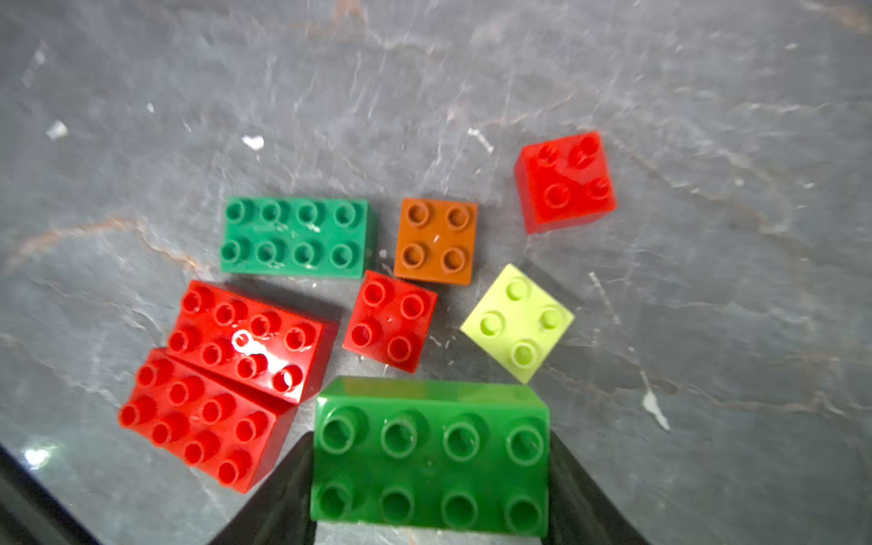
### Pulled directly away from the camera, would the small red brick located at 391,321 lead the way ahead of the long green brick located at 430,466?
Yes

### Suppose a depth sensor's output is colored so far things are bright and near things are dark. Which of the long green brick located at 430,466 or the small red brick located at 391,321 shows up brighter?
The small red brick

